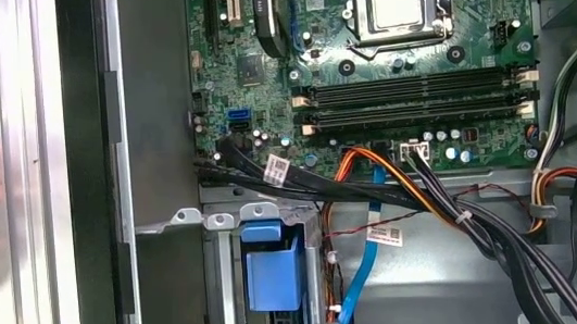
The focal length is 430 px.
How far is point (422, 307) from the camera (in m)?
0.330
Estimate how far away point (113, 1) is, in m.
0.192
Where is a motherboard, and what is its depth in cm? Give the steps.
Pixel: (380, 40)
Edges: (189, 53), (535, 53)
Apparent size = 535 − 189 = 346 px
True size ≈ 24.9 cm
Distance = focal length × true size ÷ apparent size = 430 × 24.9 ÷ 346 = 30.9 cm
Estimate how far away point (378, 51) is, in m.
0.312
